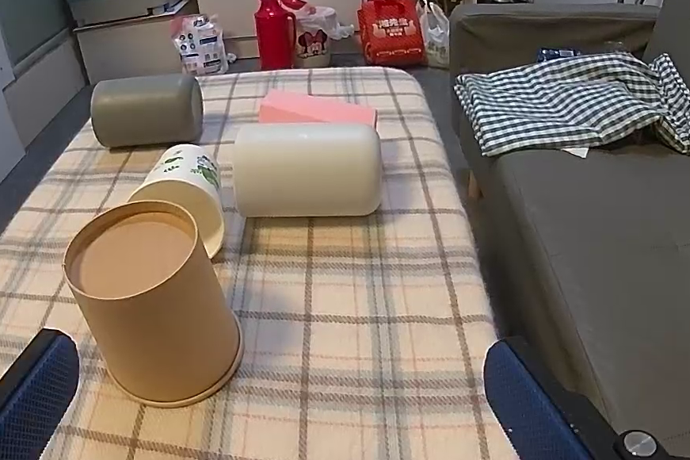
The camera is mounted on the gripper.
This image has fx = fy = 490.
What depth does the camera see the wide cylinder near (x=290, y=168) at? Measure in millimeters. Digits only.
337
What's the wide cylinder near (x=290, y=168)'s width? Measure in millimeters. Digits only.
66
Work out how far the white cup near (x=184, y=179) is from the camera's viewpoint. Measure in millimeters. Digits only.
314
